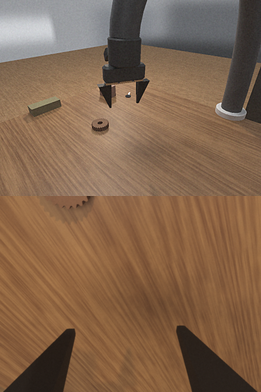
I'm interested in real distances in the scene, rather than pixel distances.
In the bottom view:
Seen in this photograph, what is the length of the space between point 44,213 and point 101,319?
14.1 cm

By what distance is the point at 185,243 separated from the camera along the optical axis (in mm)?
204

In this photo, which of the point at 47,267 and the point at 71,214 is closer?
the point at 71,214

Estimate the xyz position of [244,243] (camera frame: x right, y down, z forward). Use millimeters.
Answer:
(118, -52, 204)

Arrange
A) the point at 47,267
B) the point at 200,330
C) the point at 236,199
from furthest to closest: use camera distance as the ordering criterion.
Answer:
the point at 200,330 → the point at 47,267 → the point at 236,199

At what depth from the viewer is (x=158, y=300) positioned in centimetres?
24.6

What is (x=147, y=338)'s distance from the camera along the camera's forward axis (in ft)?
0.937

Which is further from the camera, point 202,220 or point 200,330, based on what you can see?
point 200,330

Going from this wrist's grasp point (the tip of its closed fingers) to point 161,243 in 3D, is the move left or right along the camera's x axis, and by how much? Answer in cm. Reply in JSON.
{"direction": "right", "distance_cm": 3.5}

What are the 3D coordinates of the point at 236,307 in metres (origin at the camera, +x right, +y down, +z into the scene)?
(0.137, 0.018, 0.253)

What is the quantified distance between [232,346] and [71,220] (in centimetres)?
28.0

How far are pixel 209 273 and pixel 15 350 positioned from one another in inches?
11.59

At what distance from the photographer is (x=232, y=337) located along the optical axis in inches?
11.21

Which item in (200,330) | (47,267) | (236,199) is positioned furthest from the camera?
(200,330)

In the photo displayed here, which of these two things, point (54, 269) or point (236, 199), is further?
point (54, 269)

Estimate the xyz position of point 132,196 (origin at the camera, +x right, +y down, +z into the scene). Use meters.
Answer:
(0.002, -0.088, 0.178)

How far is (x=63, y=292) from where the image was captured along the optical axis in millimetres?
238

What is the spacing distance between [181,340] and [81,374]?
0.886 ft

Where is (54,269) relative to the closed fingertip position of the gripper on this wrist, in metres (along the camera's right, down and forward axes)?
(-0.082, -0.050, 0.093)

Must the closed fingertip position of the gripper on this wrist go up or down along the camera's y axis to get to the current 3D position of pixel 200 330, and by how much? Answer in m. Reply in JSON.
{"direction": "down", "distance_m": 0.028}

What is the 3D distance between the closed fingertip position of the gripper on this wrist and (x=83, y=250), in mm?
115

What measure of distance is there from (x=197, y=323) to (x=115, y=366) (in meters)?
0.150

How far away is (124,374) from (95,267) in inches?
8.11

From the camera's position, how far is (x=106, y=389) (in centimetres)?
36.3

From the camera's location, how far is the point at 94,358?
0.312m

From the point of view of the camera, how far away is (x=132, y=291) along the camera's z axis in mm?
238

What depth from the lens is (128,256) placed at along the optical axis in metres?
0.211
